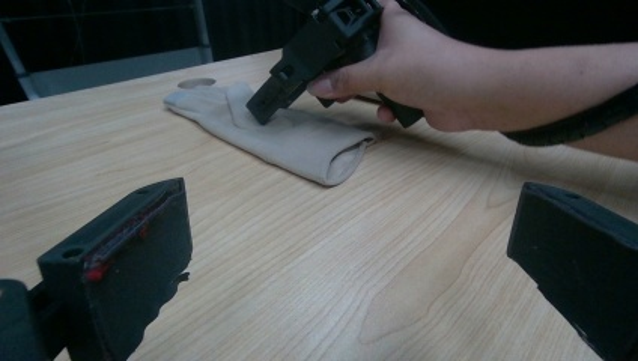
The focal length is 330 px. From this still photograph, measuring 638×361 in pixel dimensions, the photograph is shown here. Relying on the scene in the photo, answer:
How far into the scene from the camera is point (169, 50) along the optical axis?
1.62 m

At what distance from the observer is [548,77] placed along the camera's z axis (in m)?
0.19

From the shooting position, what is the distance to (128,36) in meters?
1.49

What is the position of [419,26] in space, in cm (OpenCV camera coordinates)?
(7.1, -11.0, 23.1)

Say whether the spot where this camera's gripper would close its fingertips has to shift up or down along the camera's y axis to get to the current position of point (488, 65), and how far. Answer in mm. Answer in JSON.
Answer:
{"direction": "up", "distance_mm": 81}

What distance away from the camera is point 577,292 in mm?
70

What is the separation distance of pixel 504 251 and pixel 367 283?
0.08 m

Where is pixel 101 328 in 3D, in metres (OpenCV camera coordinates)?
(-0.038, 0.026, 0.057)

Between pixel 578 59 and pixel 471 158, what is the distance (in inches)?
3.78

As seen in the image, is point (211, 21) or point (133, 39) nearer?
point (133, 39)

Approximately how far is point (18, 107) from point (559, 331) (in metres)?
0.53

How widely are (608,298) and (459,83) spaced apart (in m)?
0.18

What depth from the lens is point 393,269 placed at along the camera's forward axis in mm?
170

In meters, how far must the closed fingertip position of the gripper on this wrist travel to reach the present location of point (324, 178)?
0.12

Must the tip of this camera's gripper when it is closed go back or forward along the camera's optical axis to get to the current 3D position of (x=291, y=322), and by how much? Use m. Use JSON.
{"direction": "forward", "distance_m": 0.031}

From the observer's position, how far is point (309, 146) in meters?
0.26

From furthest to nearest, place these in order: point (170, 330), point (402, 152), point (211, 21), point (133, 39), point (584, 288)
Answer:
point (211, 21), point (133, 39), point (402, 152), point (170, 330), point (584, 288)

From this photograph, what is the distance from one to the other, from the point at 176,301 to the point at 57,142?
24.4 centimetres

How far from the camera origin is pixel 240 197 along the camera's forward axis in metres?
0.22

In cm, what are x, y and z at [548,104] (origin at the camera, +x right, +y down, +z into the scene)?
(13.9, -4.6, 19.7)

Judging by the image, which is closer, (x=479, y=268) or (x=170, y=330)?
(x=170, y=330)

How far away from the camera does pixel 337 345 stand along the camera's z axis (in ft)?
0.45

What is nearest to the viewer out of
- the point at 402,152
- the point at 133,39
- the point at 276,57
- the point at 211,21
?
the point at 402,152

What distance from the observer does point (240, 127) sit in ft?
0.98

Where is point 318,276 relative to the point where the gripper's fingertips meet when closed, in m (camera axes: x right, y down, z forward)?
(-0.010, 0.041, 0.053)

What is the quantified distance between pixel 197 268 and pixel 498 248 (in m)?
0.16

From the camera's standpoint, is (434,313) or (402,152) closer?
(434,313)
